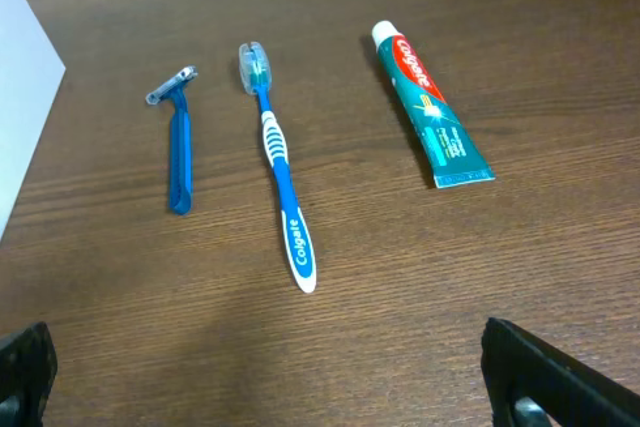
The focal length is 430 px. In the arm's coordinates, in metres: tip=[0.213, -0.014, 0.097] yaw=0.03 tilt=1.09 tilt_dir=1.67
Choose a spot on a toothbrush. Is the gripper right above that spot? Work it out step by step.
Toothbrush: pixel (256, 76)
Spot straight below the gripper: below the image
Gap right in the image ≈ -0.014 m
Gap up in the image ≈ 0.221 m
Image right, in the arm's axes = (cos(yaw), sin(yaw)) = (cos(0.03), sin(0.03)) = (1.000, 0.030)
Image up, in the arm's axes = (-sin(yaw), cos(yaw)) = (-0.030, 1.000)
Move = gap right × image right + gap up × image up = -0.014 × (1.000, 0.030) + 0.221 × (-0.030, 1.000) = (-0.021, 0.221) m
New position = tip + move = (0.213, -0.014) + (-0.021, 0.221) = (0.192, 0.207) m
Distance to move = √((-0.021)² + 0.221²) = 0.222 m
Lined up (within 0.02 m)? 0.222 ≥ 0.02, so no
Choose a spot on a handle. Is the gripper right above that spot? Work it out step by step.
Handle: pixel (294, 226)
Spot straight below the gripper: below the image
Gap right in the image ≈ 0.007 m
Gap up in the image ≈ 0.098 m
Image right, in the arm's axes = (cos(yaw), sin(yaw)) = (cos(0.03), sin(0.03)) = (1.000, 0.030)
Image up, in the arm's axes = (-sin(yaw), cos(yaw)) = (-0.030, 1.000)
Move = gap right × image right + gap up × image up = 0.007 × (1.000, 0.030) + 0.098 × (-0.030, 1.000) = (0.004, 0.098) m
New position = tip + move = (0.213, -0.014) + (0.004, 0.098) = (0.217, 0.084) m
Distance to move = √(0.004² + 0.098²) = 0.098 m
Lined up (within 0.02 m)? 0.098 ≥ 0.02, so no
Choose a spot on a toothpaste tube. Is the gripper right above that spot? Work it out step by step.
Toothpaste tube: pixel (457, 161)
Spot straight below the gripper: below the image
Gap right in the image ≈ 0.103 m
Gap up in the image ≈ 0.133 m
Image right, in the arm's axes = (cos(yaw), sin(yaw)) = (cos(0.03), sin(0.03)) = (1.000, 0.030)
Image up, in the arm's axes = (-sin(yaw), cos(yaw)) = (-0.030, 1.000)
Move = gap right × image right + gap up × image up = 0.103 × (1.000, 0.030) + 0.133 × (-0.030, 1.000) = (0.099, 0.136) m
New position = tip + move = (0.213, -0.014) + (0.099, 0.136) = (0.312, 0.122) m
Distance to move = √(0.099² + 0.136²) = 0.168 m
Lined up (within 0.02 m)? 0.168 ≥ 0.02, so no
